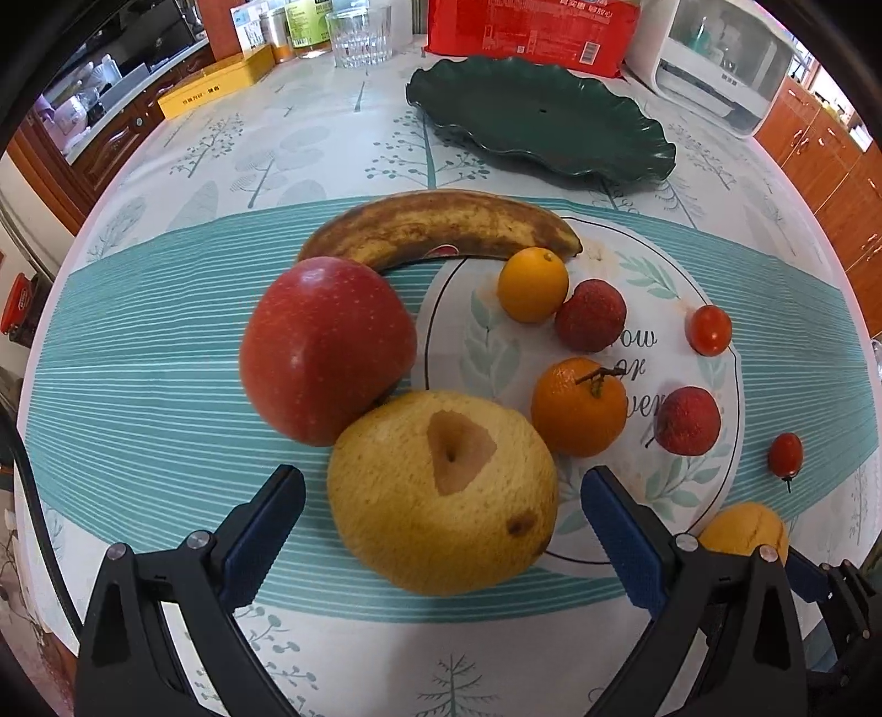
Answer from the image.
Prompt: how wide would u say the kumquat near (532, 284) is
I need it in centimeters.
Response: 3.0 cm.

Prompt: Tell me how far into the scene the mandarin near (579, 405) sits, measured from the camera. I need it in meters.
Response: 0.115 m.

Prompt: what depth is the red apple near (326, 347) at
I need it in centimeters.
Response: 9.0 cm.

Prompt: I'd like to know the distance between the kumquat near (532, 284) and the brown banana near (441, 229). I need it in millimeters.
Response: 49 mm.

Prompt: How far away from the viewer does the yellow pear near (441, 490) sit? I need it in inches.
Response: 3.2 in.

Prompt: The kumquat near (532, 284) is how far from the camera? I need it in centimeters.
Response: 13.4 cm.

